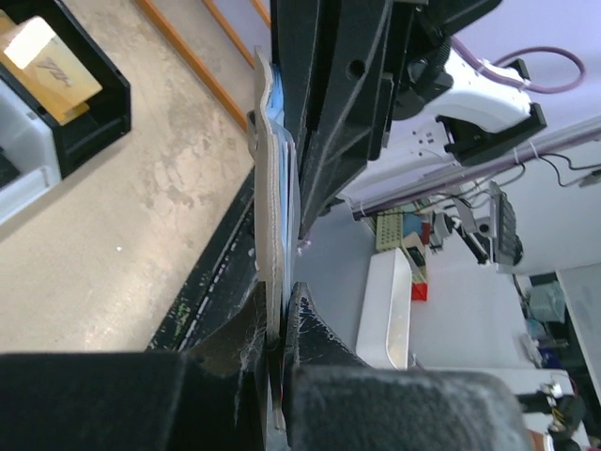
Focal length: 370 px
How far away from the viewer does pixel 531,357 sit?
Approx. 2526 mm.
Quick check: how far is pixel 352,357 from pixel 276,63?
Approx. 144 mm.
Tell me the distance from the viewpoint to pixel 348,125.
Approx. 187 mm.
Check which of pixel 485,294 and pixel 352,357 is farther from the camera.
Pixel 485,294.
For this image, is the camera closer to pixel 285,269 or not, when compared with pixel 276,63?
Yes.
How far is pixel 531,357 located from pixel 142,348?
Approx. 2852 mm.
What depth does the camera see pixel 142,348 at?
Approx. 428 mm.
